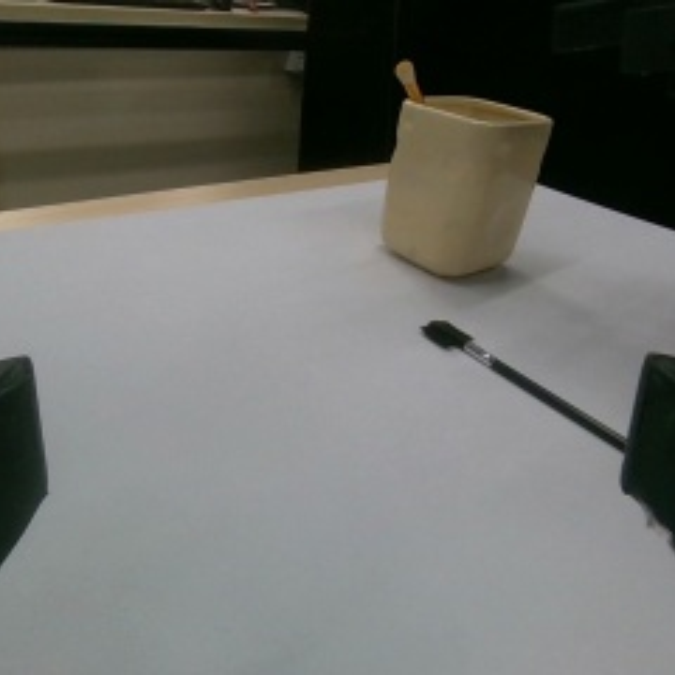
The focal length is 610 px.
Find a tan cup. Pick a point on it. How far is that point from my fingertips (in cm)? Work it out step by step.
Where the fingertips would meet: pixel (322, 378), depth ≈ 11.4 cm
Tan cup: pixel (471, 147), depth ≈ 38.7 cm
Ahead = object depth − fingertip depth = 38.7 − 11.4 = 27.3 cm
Right of the fingertips ≈ 11.8 cm
Down from the fingertips ≈ -12.9 cm
Straight-line distance = √(ahead² + right² + down²) = √(27.3² + 11.8² + (-12.9)²) = 32.4 cm
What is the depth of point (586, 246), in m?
0.53
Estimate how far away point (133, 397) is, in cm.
28.9
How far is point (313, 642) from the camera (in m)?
0.19
